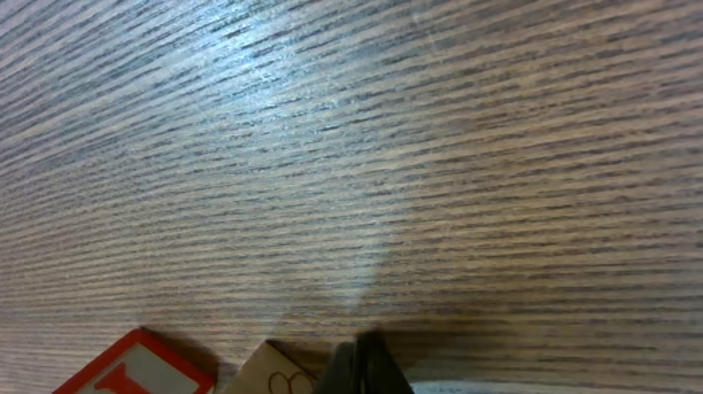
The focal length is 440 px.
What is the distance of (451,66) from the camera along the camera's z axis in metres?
0.066

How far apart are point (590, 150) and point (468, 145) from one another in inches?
0.70

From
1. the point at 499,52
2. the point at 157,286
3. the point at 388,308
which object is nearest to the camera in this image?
the point at 499,52

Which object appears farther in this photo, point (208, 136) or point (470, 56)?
point (208, 136)

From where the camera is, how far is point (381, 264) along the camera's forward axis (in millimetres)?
85

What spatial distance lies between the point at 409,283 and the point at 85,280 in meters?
0.102

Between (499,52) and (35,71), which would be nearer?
(499,52)

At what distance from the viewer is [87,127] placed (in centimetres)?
10.3

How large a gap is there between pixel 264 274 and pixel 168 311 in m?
0.039

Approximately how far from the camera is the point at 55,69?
0.099 m

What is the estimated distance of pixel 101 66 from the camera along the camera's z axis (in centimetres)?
9.3

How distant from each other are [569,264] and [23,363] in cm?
20.2

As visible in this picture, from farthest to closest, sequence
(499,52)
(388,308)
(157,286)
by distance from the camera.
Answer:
1. (157,286)
2. (388,308)
3. (499,52)

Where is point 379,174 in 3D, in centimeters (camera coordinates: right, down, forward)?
(0.5, -0.4, 7.8)

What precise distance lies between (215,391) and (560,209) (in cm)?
10.8

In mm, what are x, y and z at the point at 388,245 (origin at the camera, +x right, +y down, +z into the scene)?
(7, 9, 83)

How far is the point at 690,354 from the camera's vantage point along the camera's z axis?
0.224 feet

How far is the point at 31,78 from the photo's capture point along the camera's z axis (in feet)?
0.340

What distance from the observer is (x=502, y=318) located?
0.079 metres

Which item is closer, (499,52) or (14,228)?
(499,52)

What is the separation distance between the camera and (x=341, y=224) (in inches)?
3.36

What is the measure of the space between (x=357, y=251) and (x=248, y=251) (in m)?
0.027

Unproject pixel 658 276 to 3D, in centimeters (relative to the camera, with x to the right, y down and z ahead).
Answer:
(4.8, 1.2, 6.6)
